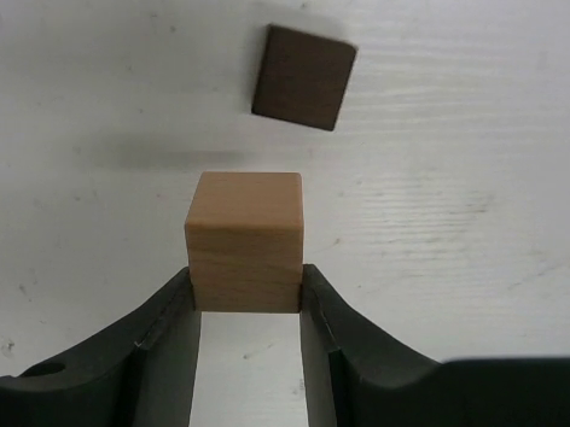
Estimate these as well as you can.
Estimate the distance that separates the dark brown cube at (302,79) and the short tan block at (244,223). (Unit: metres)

The distance is about 0.060 metres.

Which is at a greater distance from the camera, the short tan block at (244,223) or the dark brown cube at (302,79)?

Probably the dark brown cube.

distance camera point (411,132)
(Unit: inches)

The camera is 7.2 inches from point (411,132).

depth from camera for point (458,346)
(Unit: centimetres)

The depth is 23.3 centimetres.

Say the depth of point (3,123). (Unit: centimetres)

Estimated at 16.9 centimetres.

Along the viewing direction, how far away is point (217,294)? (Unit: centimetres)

About 13.6 centimetres.

